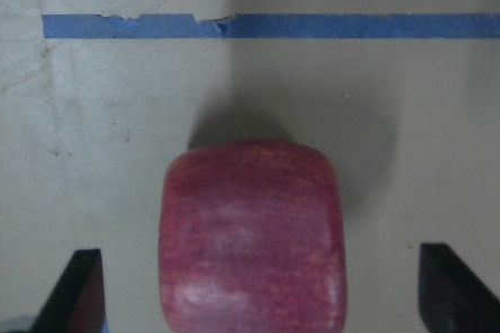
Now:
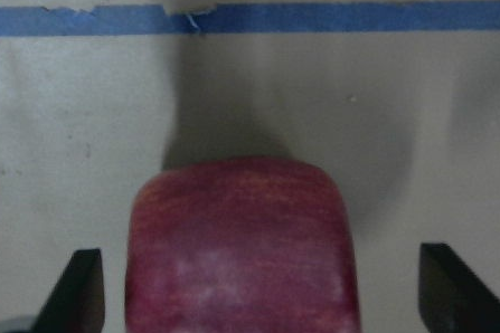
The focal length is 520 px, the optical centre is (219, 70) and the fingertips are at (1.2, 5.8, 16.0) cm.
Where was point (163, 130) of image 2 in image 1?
[190, 119]
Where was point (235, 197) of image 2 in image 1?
[247, 163]
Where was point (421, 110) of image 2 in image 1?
[403, 106]
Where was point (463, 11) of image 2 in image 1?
[435, 23]
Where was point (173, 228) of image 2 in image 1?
[198, 185]
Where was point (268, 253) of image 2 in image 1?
[272, 204]
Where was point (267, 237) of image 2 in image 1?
[272, 192]
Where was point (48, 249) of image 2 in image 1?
[89, 225]
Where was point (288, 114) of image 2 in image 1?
[293, 107]
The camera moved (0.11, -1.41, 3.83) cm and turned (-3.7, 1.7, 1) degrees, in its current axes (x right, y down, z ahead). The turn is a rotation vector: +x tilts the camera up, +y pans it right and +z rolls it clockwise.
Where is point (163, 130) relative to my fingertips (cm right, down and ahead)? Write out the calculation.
Match in image 1: (190, 119)
Lens distortion: small
Corrected for the turn = (190, 119) rotated by (3.7, -1.7, -1) degrees = (175, 86)
Parallax in y = 86 − 130 = -44 px
Pixels from centre = 86 − 70 = 16 px
Depth = (focal length × move down − pixels from centre × move ahead) ÷ parallax = (520 × (-1.41) − 16 × 3.83) ÷ (-44) = (-733.2 − 61.28) ÷ (-44) = -794.48 ÷ (-44) = 18.1 cm
Right of the camera = (x − centre x) × depth ÷ focal length = (163 − 219) × 18.1 ÷ 520 = -1.9 cm
Down from the camera = (y − centre y) × depth ÷ focal length = (130 − 70) × 18.1 ÷ 520 = 2.1 cm
Offset = (right, down, depth) − fingertips = (-1.9, 2.1, 18.1) − (1.2, 5.8, 16.0) = (-3.1, -3.7, 2.1) cm
Between the fingers? no
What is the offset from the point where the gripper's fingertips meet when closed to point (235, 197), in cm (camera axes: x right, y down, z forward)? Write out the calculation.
Match in image 1: (247, 163)
Lens distortion: small
Corrected for the turn = (247, 163) rotated by (3.7, -1.7, -1) degrees = (233, 128)
Parallax in y = 128 − 197 = -69 px
Pixels from centre = 128 − 70 = 58 px
Depth = (focal length × move down − pixels from centre × move ahead) ÷ parallax = (520 × (-1.41) − 58 × 3.83) ÷ (-69) = (-733.2 − 222.14) ÷ (-69) = -955.34 ÷ (-69) = 13.8 cm
Right of the camera = (x − centre x) × depth ÷ focal length = (235 − 219) × 13.8 ÷ 520 = 0.4 cm
Down from the camera = (y − centre y) × depth ÷ focal length = (197 − 70) × 13.8 ÷ 520 = 3.4 cm
Offset = (right, down, depth) − fingertips = (0.4, 3.4, 13.8) − (1.2, 5.8, 16.0) = (-0.8, -2.4, -2.2) cm
Between the fingers? no
